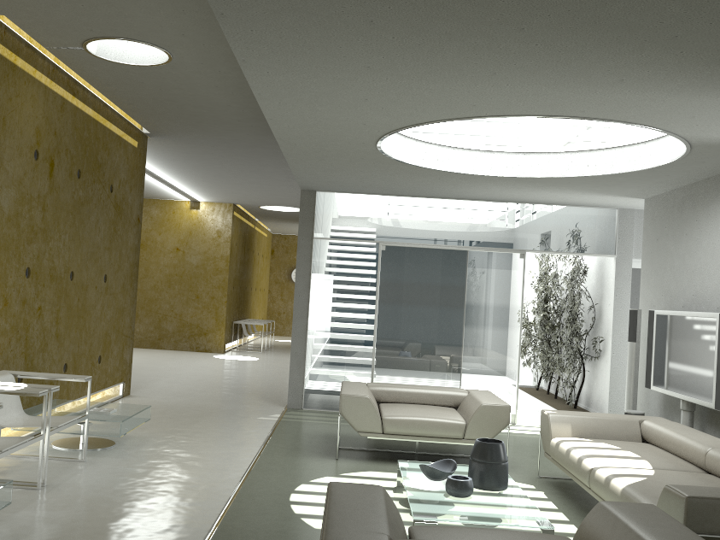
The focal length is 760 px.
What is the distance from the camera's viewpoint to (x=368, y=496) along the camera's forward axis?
10.5ft

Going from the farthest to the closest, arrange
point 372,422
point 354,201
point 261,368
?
point 261,368 → point 354,201 → point 372,422

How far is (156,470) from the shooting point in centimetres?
573

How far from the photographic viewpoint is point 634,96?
4562 millimetres

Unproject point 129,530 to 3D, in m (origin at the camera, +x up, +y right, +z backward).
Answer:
(-1.50, -1.33, -4.30)

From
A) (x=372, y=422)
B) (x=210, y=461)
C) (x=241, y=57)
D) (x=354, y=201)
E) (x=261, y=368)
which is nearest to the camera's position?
(x=241, y=57)

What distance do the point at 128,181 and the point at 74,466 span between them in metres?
4.17

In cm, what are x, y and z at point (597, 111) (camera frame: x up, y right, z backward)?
(102, 152, -493)

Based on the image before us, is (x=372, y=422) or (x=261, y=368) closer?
(x=372, y=422)

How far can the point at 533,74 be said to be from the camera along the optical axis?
423 cm

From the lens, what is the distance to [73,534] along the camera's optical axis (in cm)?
415

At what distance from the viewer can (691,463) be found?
5277mm

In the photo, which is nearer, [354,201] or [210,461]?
[210,461]

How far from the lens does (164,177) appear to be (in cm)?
1316

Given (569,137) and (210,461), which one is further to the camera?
(569,137)

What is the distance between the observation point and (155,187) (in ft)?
48.0

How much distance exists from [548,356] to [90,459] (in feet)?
22.6

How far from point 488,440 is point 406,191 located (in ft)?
14.4

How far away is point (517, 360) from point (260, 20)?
657 centimetres

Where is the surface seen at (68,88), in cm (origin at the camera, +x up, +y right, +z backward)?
(169, -271, -695)

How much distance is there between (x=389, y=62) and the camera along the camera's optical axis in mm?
4143

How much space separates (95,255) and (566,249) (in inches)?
218

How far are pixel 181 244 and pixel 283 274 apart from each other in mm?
8094
